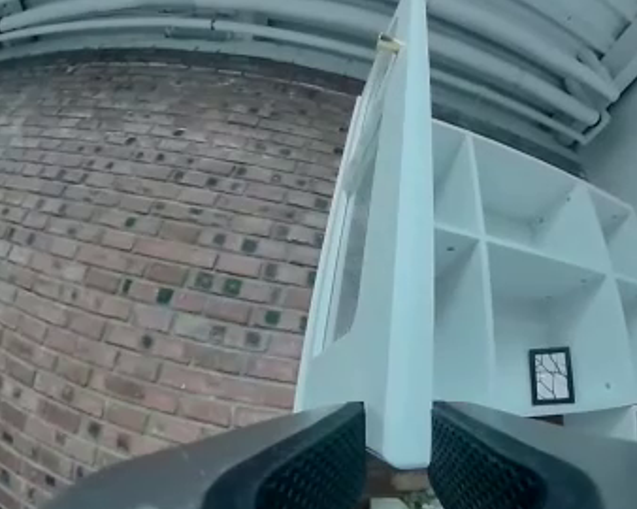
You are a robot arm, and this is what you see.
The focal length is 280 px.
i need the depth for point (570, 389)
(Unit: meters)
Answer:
0.488m.
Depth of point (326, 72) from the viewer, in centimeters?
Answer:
117.6cm.
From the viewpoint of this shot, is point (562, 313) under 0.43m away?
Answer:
No.
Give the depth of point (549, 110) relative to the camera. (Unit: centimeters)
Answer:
101.9cm.
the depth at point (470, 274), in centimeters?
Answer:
48.5cm.
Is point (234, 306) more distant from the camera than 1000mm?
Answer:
No.
